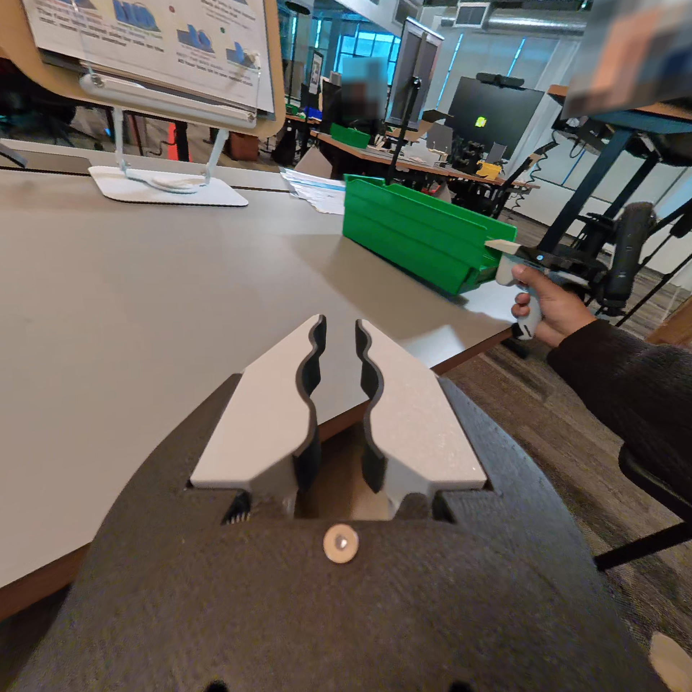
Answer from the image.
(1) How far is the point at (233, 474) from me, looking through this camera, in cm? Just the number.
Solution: 6.5
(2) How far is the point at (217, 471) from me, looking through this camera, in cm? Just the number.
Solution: 6.6
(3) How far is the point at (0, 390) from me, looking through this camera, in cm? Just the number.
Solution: 18.5
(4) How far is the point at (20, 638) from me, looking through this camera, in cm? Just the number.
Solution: 13.8
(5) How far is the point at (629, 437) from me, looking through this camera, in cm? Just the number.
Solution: 33.3
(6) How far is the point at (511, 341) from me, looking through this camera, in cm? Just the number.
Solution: 188.6
